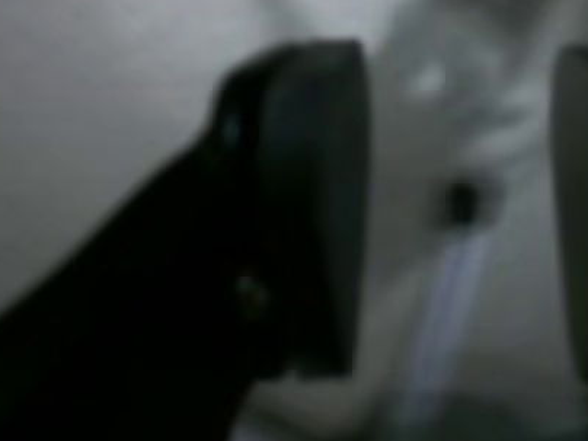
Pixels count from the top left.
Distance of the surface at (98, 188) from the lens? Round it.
0.28 m.
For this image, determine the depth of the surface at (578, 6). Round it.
0.23 m.
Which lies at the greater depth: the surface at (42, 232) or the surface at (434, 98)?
The surface at (42, 232).
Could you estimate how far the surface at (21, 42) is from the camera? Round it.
0.26 m.
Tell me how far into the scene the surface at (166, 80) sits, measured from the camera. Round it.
0.26 m.
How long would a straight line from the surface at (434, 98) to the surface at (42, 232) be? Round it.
0.14 m.
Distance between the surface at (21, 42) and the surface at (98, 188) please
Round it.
0.05 m.
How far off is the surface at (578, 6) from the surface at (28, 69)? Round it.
0.17 m.
